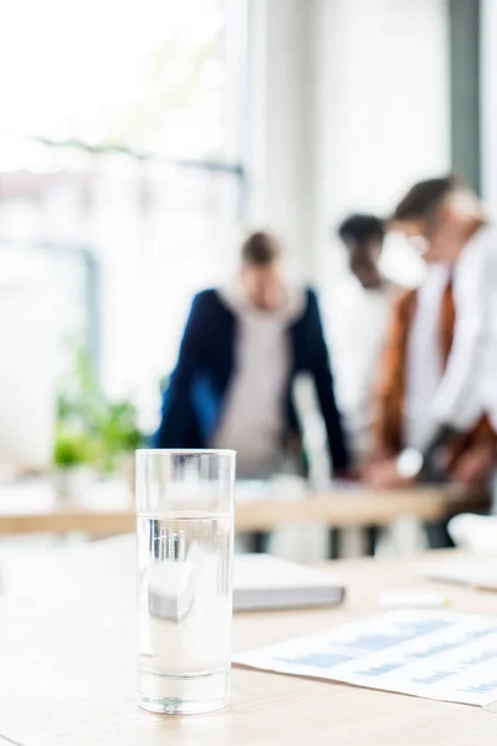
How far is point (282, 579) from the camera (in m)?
1.139
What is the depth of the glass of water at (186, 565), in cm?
74.1
